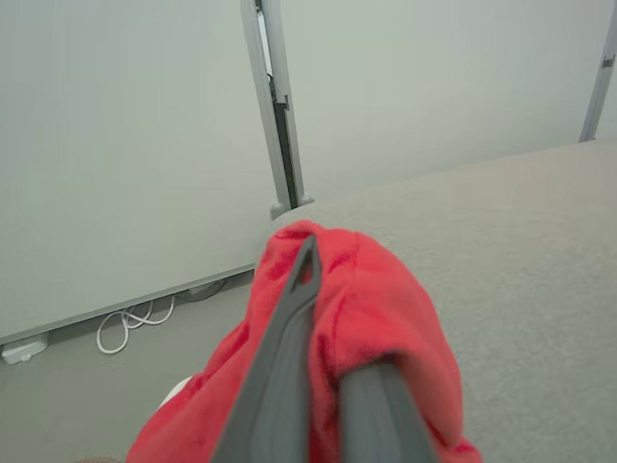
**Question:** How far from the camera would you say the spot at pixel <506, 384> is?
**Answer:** Roughly 22.7 centimetres.

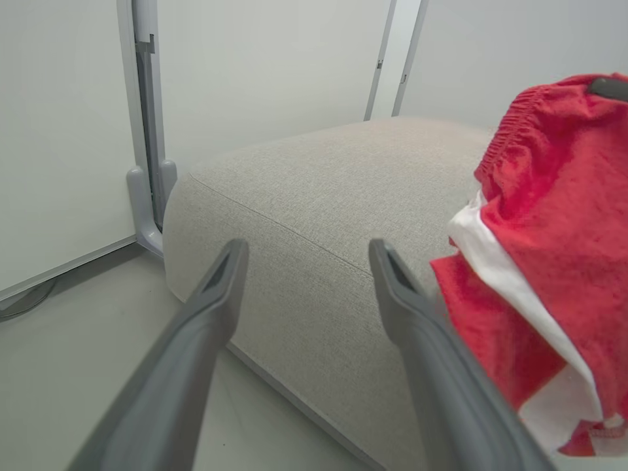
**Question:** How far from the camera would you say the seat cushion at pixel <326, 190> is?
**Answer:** Roughly 43.0 centimetres.

